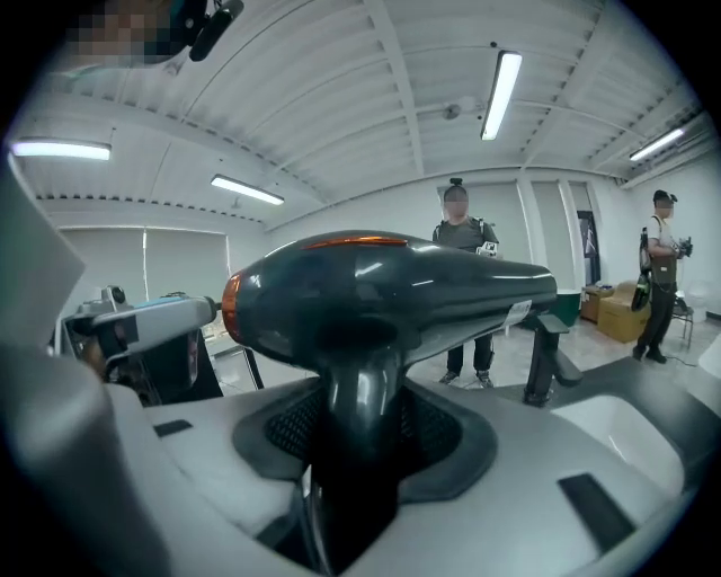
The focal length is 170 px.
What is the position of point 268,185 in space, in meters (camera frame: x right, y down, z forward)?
(-1.607, -1.796, 2.375)

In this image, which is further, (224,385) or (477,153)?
(477,153)

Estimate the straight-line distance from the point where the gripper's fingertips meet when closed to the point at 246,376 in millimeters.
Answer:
2706

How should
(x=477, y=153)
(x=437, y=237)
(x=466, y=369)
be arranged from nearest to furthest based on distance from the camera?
1. (x=437, y=237)
2. (x=466, y=369)
3. (x=477, y=153)

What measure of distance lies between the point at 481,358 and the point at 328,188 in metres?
3.46

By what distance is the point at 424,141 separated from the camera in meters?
1.83

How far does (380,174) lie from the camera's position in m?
2.63

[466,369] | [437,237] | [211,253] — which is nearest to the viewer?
[437,237]

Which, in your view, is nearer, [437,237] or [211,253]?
[437,237]

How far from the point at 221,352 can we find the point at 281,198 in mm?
2978

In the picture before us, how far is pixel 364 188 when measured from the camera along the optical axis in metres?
2.86

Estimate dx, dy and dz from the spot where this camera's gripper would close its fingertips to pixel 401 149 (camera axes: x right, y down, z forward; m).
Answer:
(0.552, -2.104, 1.888)

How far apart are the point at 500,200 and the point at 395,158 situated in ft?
6.52

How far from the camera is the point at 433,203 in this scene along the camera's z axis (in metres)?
2.65

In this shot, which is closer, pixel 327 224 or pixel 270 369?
pixel 270 369

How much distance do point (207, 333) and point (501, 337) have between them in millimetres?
4873

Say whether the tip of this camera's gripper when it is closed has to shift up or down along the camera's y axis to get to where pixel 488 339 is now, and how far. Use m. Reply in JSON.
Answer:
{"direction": "down", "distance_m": 0.344}

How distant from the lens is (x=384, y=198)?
2910mm

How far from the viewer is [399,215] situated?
9.426ft

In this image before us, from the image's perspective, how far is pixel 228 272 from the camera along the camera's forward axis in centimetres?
316.7

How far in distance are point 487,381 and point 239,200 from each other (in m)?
4.45

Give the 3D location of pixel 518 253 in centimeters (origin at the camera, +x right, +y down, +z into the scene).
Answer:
(272.6, -67.8, 233.3)

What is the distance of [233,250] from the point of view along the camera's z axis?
3.23 metres

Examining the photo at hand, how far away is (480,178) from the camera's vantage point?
2302 mm

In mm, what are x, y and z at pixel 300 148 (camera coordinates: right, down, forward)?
(-822, -1855, 1734)

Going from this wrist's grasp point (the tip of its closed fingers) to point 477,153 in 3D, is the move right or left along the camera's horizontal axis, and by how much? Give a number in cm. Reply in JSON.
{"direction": "right", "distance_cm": 182.9}

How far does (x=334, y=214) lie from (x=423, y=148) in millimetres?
2035
